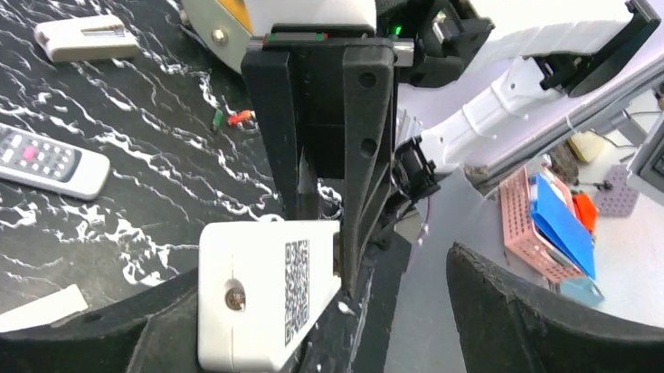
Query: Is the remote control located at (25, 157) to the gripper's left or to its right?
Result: left
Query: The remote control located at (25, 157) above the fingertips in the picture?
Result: yes
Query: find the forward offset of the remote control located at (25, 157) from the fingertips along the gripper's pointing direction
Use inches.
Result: 7.6 in
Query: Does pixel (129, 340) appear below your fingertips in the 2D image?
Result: yes
